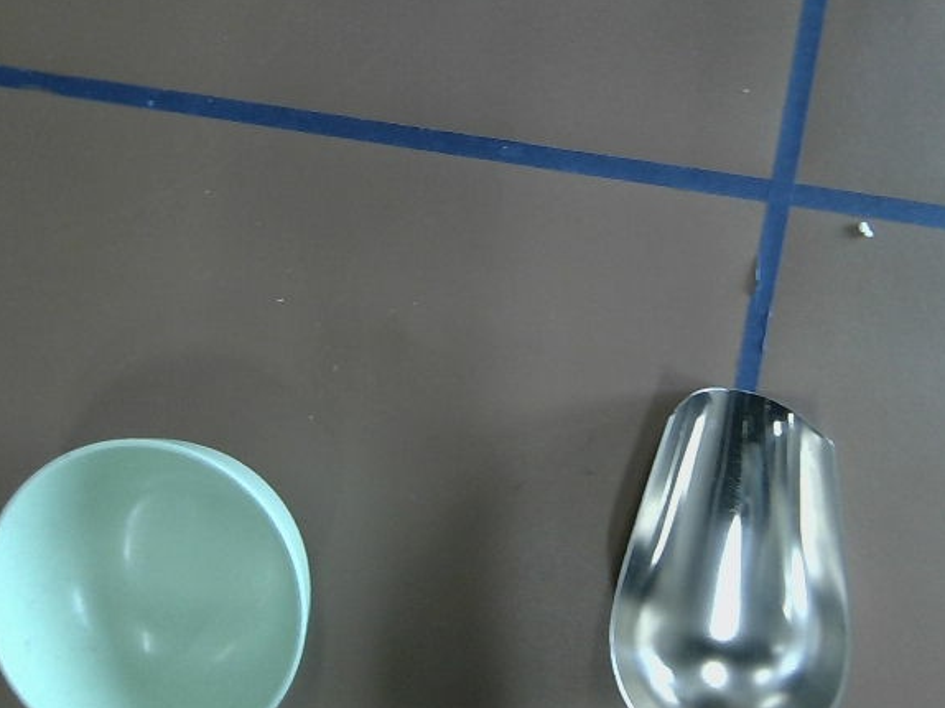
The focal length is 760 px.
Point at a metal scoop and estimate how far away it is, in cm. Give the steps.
Position in the image: (728, 624)
Edges: (628, 551), (840, 551)
Size in the image = 840 - 628 = 212 px
Actual size: about 9.1 cm
Distance = focal length * actual size / size in the image = 760 * 9.1 / 212 = 32.6 cm
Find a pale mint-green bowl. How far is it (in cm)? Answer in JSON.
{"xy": [147, 586], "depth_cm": 35.4}
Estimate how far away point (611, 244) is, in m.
0.339
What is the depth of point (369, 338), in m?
0.349
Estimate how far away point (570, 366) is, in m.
0.344
